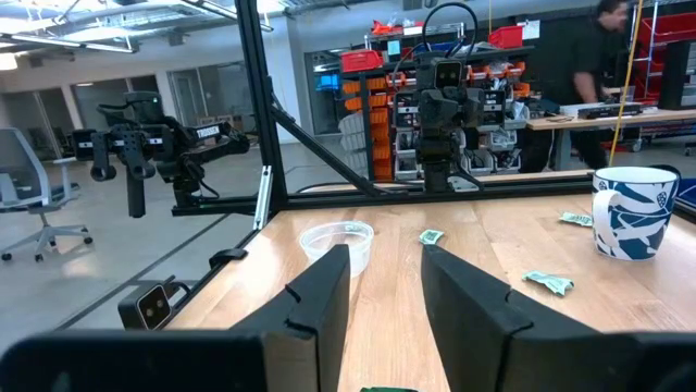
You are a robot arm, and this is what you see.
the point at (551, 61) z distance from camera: 3.63 m
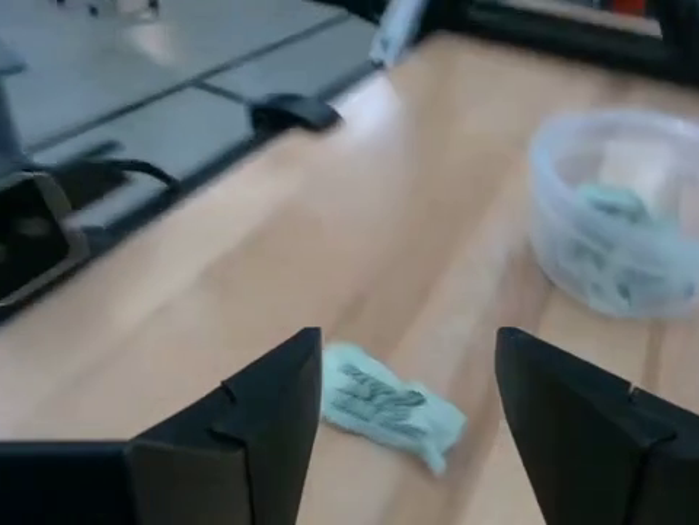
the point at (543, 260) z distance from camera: 0.21 m
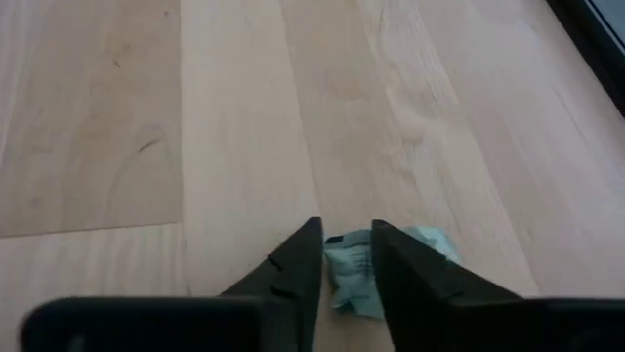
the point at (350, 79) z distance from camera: 0.14 m
